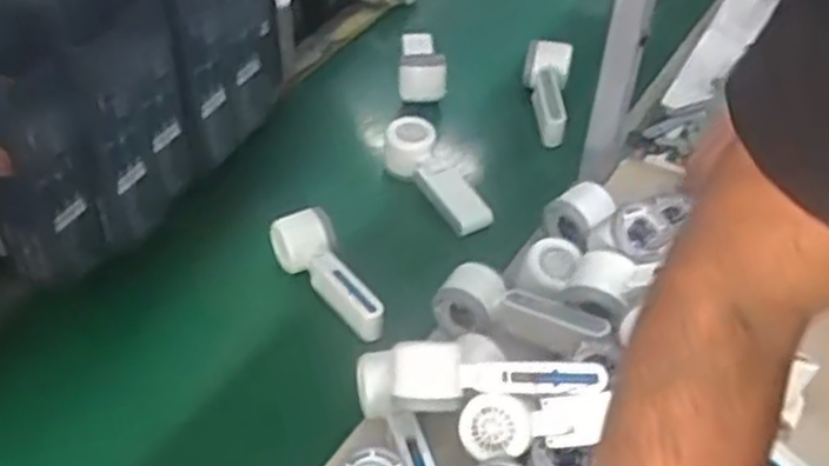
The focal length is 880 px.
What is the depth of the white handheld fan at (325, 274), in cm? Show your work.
Edge pixels: (285, 215), (368, 345)
True span ~ 15.3 cm
Span in pixels = sqrt((368 - 285)**2 + (345 - 215)**2) = 154 px
Distance = focal length * true span / span in pixels = 880 * 15.3 / 154 = 87.4 cm
